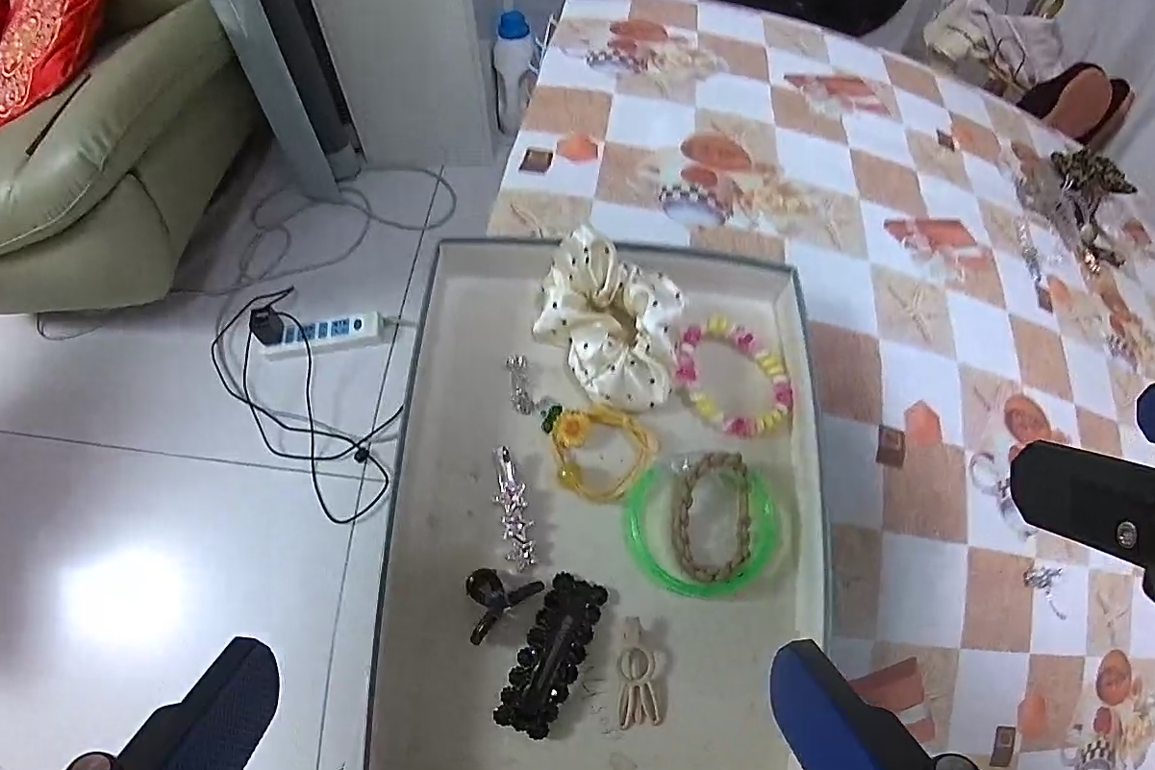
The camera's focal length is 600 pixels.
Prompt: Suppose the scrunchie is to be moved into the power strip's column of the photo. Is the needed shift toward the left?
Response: Yes.

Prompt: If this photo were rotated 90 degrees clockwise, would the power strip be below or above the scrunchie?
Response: Above.

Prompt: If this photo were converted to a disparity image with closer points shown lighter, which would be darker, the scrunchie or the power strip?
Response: The power strip.

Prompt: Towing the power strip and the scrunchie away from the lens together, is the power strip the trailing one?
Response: No.

